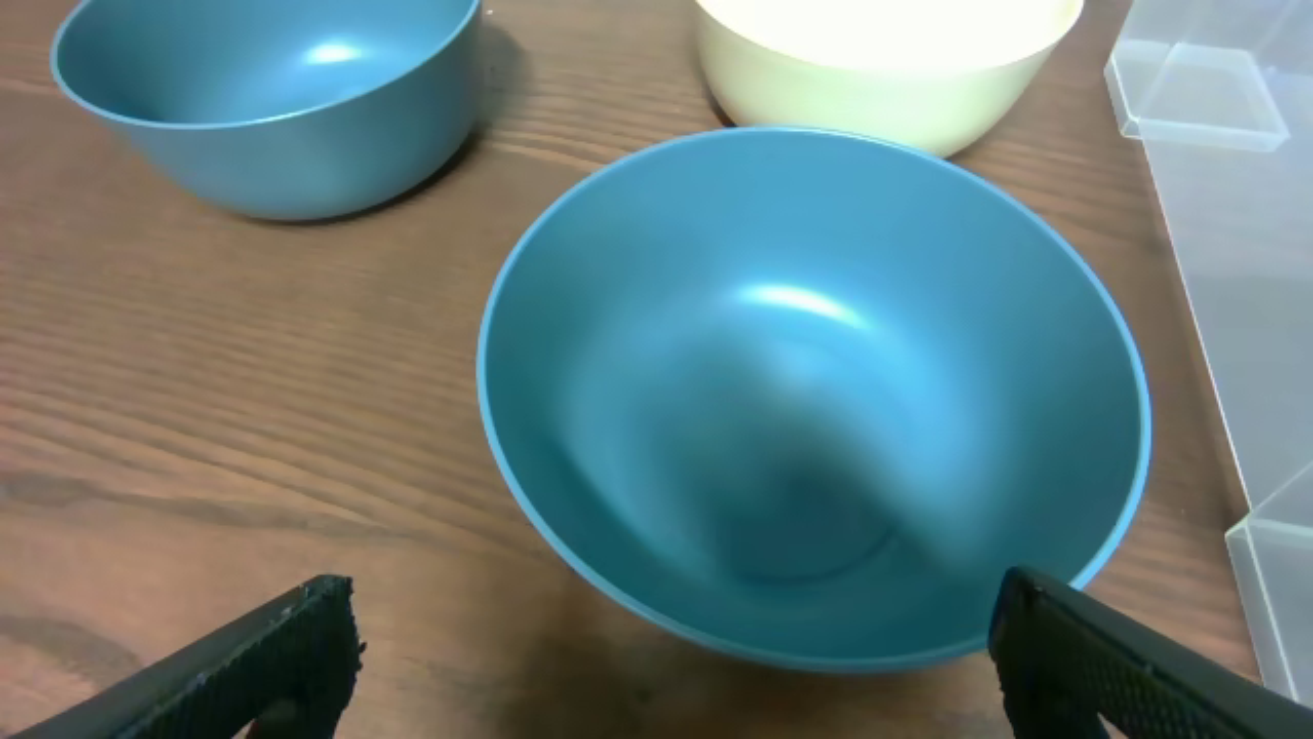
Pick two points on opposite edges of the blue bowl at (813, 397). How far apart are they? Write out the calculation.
Real span ≈ 16.0 cm
Opposite edges: (484, 317), (1143, 482)
Span in the image = √((1143 - 484)² + (482 - 317)²) = 679 px
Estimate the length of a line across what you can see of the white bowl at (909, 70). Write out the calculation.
Real span ≈ 13.0 cm
Opposite edges: (706, 78), (1030, 78)
Span in the image = 1030 - 706 = 324 px
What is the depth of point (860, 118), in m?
0.258
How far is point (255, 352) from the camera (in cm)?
25.0
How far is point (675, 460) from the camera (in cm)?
21.7
